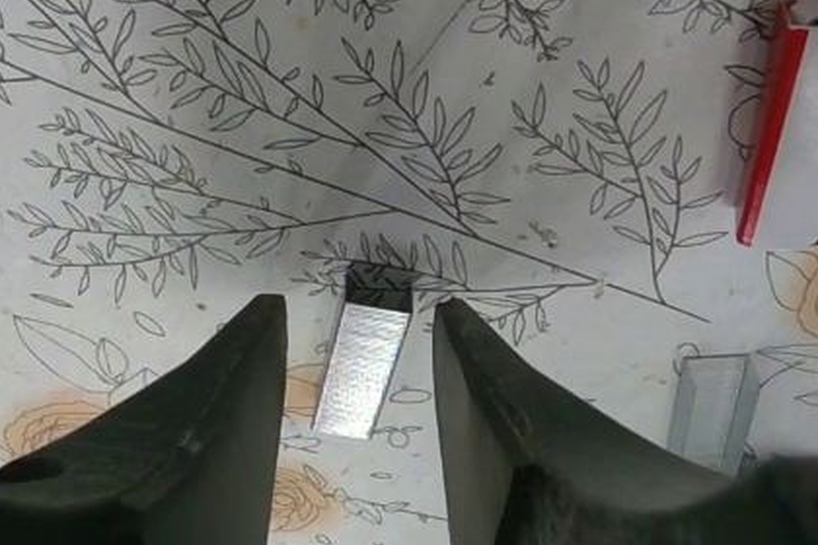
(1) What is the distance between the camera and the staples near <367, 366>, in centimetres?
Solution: 16.0
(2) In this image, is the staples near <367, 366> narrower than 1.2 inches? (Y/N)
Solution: Y
